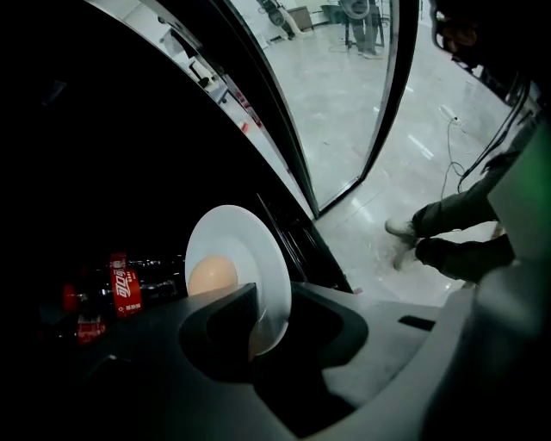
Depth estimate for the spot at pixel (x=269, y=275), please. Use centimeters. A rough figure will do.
10 cm
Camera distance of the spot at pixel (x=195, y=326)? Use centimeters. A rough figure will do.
4 cm
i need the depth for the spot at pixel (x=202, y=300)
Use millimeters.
64 mm
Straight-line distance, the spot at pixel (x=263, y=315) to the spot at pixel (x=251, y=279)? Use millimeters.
33 mm
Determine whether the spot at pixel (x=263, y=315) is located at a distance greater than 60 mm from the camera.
yes
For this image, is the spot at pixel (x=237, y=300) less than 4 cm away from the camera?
no
